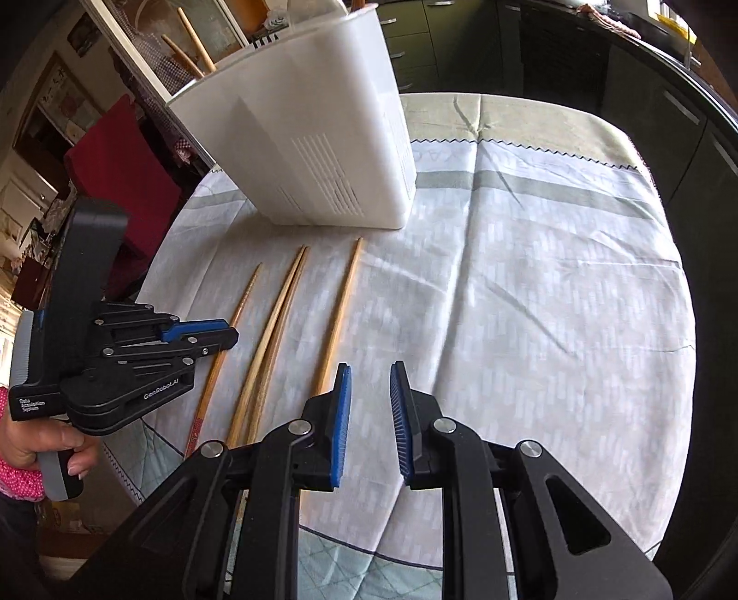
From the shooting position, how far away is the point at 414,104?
28.9 centimetres

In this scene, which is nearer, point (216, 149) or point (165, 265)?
point (216, 149)

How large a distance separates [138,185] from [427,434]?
3.958 ft

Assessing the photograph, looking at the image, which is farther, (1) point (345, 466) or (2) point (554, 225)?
(2) point (554, 225)

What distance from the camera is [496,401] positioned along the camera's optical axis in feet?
0.48

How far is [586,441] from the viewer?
117 millimetres

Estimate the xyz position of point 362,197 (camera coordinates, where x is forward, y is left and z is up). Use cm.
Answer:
(18.5, 0.3, 7.3)

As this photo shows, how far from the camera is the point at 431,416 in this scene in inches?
3.41

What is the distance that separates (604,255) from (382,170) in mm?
174

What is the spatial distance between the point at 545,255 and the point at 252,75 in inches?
8.38

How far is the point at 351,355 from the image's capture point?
0.18 metres

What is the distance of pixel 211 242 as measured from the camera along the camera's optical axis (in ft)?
0.93

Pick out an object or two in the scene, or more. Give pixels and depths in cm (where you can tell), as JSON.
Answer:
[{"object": "ridged chopstick", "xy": [245, 295], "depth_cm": 23.1}, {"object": "holder", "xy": [313, 139], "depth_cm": 14.1}, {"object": "pale patterned cloth", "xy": [530, 286], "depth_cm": 16.6}, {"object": "single chopstick", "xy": [341, 304], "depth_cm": 19.8}, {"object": "red chair", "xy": [119, 171]}]

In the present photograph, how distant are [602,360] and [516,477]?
130 millimetres

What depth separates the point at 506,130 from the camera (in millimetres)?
231

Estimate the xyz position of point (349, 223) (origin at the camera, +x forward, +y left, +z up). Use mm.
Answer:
(219, 13, 65)

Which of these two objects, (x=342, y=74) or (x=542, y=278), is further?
(x=542, y=278)

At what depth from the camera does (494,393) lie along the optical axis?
148 millimetres
